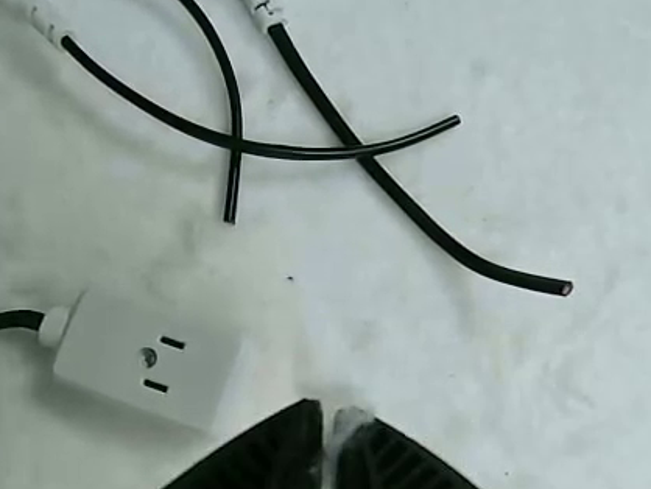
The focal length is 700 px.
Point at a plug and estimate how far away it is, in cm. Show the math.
Location: (165, 366)
Opposite edges: (41, 327), (230, 385)
Size in the image = sqrt((230 - 41)**2 + (385 - 327)**2) = 198 px
Physical size ~ 5.4 cm
Distance = focal length * physical size / size in the image = 700 * 5.4 / 198 = 19.1 cm
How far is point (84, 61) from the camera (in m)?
0.203
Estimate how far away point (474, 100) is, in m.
0.220
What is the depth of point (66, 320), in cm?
18.8
